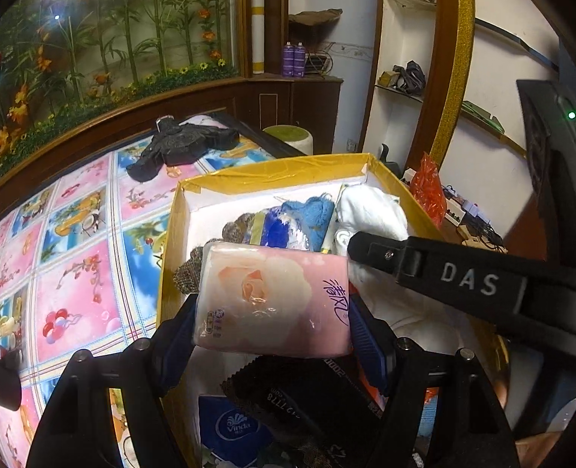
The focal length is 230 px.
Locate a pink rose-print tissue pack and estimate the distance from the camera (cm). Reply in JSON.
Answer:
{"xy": [274, 301], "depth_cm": 9.5}

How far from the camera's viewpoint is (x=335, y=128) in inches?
56.37

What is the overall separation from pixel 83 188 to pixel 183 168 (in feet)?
0.648

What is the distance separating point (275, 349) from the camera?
8.7 cm

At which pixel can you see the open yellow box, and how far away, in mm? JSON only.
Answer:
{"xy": [269, 173], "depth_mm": 243}

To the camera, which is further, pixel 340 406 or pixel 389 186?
pixel 389 186

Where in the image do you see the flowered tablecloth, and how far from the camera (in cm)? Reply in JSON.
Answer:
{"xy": [77, 252], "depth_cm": 19.1}

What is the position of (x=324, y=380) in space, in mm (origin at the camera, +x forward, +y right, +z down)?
(94, 18, 69)

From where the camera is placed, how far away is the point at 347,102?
124.9cm

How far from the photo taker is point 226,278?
9.6 centimetres

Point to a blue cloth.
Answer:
(307, 218)

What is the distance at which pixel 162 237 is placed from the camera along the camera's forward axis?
21.9 cm

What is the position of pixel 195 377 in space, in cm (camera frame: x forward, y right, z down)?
(12.7, -6.1, 9.7)

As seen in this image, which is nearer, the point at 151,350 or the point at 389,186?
the point at 151,350

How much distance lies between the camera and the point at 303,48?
94.5 centimetres

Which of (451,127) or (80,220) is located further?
(451,127)

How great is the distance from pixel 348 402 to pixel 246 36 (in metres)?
1.351

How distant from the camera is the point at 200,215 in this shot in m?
0.237

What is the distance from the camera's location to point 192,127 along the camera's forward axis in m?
0.353

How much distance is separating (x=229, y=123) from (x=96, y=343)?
44.3cm

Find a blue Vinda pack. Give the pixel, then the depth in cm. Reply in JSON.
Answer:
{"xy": [236, 425], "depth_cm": 9.2}

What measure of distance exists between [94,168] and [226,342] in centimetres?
46.1

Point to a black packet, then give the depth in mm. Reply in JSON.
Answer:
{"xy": [304, 403], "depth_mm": 86}
